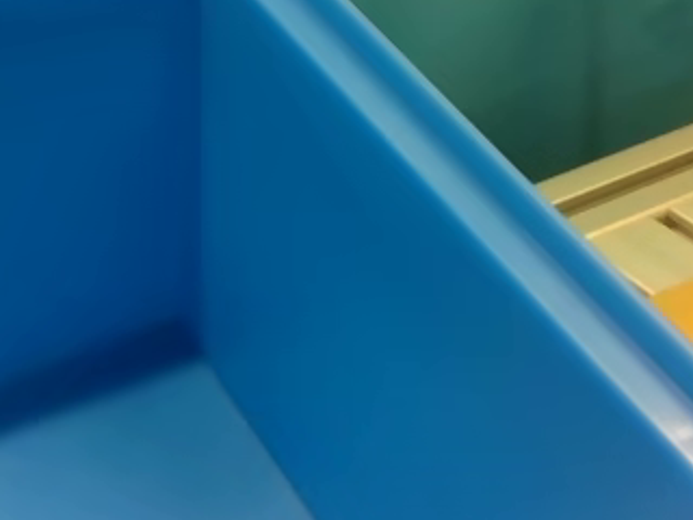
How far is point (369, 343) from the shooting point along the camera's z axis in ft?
0.864

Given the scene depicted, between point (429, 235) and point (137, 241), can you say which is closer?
point (429, 235)

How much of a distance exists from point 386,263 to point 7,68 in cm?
8.5

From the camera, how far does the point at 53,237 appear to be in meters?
0.302

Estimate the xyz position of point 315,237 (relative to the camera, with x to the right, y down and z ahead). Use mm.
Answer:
(-6, -5, 269)

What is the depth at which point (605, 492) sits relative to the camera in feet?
0.695

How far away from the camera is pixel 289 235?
11.00 inches

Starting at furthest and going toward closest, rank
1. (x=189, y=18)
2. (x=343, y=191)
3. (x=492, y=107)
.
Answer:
(x=492, y=107) > (x=189, y=18) > (x=343, y=191)

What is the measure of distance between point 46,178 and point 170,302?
6.3 cm

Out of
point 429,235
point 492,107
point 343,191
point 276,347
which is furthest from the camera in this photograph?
point 492,107

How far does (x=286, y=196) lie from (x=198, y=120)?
38 mm

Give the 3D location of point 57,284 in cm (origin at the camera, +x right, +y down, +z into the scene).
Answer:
(-6.9, 0.6, 31.4)

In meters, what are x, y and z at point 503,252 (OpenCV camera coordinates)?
(0.025, -0.001, 0.217)

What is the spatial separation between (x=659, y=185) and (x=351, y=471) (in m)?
0.235

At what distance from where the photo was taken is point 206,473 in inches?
12.64

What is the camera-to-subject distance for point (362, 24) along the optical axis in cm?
24.5

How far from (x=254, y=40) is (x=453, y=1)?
30.5 cm

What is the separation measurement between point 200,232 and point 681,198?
0.219m

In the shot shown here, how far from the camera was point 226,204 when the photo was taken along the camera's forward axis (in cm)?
30.2

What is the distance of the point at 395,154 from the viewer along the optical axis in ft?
0.764

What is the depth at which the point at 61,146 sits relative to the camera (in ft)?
0.934

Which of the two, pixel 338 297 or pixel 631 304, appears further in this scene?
pixel 338 297

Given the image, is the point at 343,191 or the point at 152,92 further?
the point at 152,92
